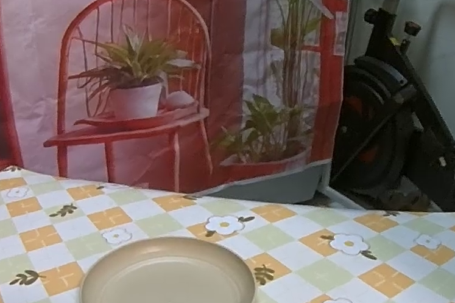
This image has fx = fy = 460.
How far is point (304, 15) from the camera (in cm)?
128.2
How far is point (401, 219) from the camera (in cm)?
69.0
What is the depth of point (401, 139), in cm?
143.0
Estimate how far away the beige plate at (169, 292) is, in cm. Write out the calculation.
Physical size ≈ 19.6 cm
Edges: (80, 293), (254, 293)
Size in pixels = 254 - 80 = 174 px
Depth = focal length · physical size / size in pixels = 460 · 19.6 / 174 = 51.8 cm
